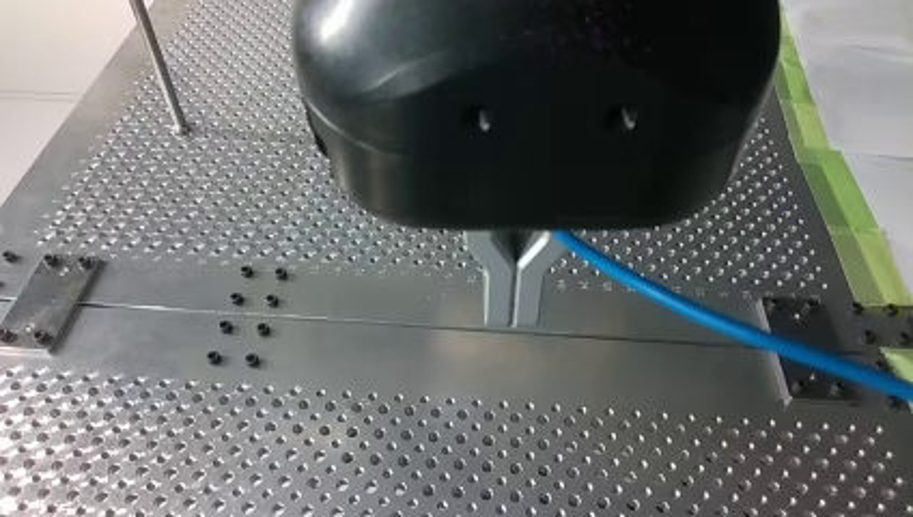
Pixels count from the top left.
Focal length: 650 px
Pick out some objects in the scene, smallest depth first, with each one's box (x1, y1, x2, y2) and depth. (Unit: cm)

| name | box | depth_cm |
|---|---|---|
| metal bracket plate | [0, 254, 101, 353] | 53.3 |
| green tape | [775, 17, 913, 306] | 60.4 |
| metal rod | [129, 0, 189, 136] | 64.9 |

